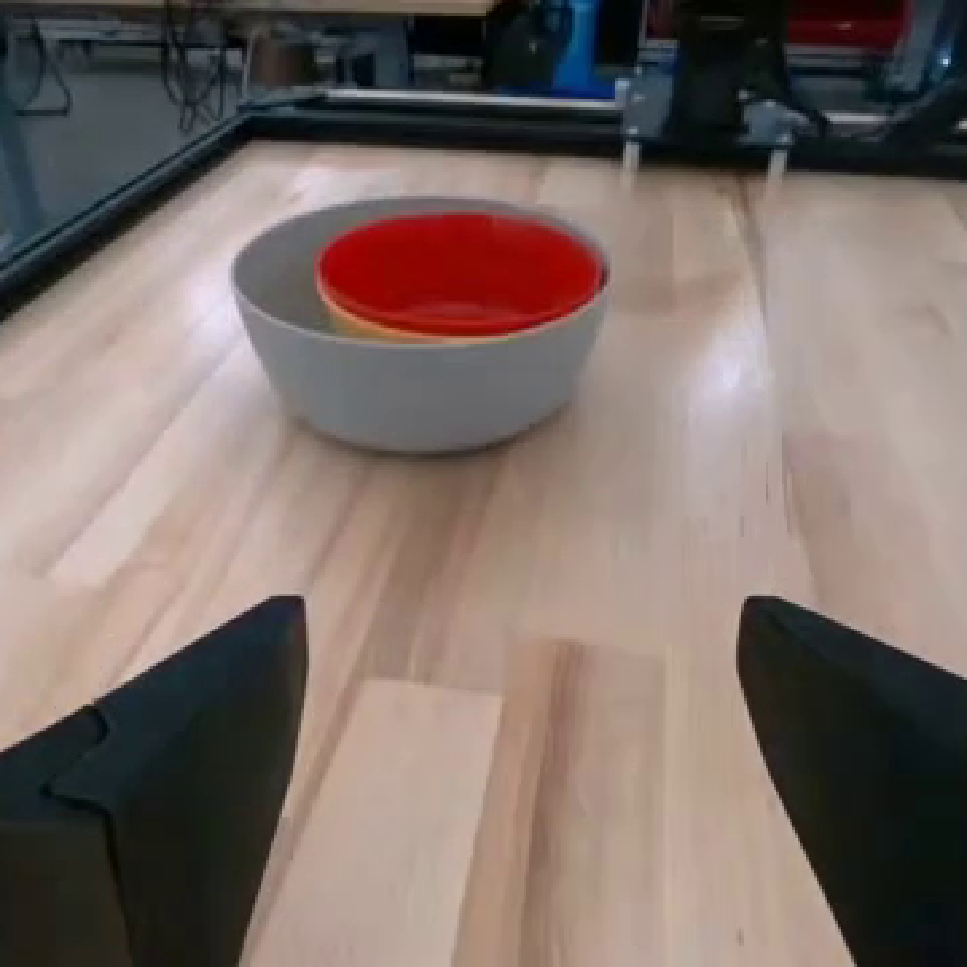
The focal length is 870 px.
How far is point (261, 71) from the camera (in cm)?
328.6
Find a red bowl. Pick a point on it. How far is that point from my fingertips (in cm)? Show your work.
Where the fingertips would meet: at (531, 642), depth ≈ 11.0 cm
Red bowl: at (457, 272), depth ≈ 40.3 cm
Ahead = object depth − fingertip depth = 40.3 − 11.0 = 29.3 cm
Right of the fingertips ≈ -0.7 cm
Down from the fingertips ≈ -12.0 cm
Distance = √(ahead² + right² + down²) = √(29.3² + (-0.7)² + (-12.0)²) = 31.7 cm
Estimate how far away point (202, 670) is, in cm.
8.3
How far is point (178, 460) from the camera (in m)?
0.344
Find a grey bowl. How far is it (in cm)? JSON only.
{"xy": [404, 398], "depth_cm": 31.4}
